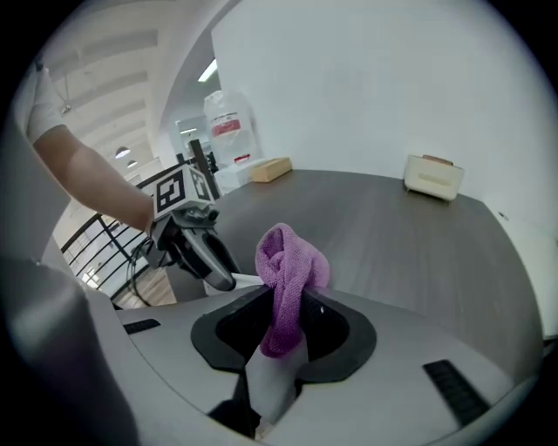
- Who's closer to the camera, the purple cloth or pixel column 348, row 145? Answer in a sentence. Answer 'n/a' if you can't see it.
- It looks like the purple cloth is nearer.
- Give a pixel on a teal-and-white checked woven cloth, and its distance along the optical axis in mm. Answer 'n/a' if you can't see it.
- n/a
- In this photo, does pixel column 306, row 280 lie less than 40 millimeters from the point the shot was taken from?
- No
- Find the distance between pixel column 385, row 293 and pixel column 404, row 223. Give it in mm. Tell me briefly.
- Around 207 millimeters.
